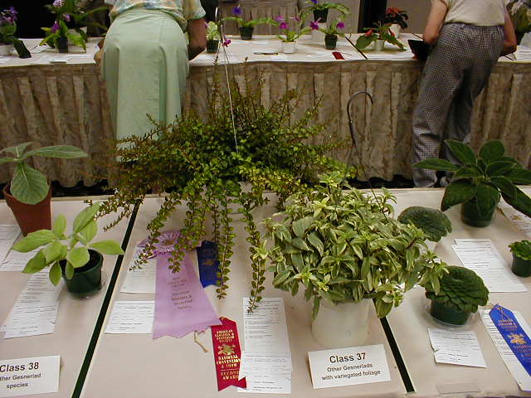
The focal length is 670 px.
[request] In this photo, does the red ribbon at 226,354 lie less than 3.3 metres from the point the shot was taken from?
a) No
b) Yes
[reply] b
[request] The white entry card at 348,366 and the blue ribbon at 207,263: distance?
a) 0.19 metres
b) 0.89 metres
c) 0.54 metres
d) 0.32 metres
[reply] c
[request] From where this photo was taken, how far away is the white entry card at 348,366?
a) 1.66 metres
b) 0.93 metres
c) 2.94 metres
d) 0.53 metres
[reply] a
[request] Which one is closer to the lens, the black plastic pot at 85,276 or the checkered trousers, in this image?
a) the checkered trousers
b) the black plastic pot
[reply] b
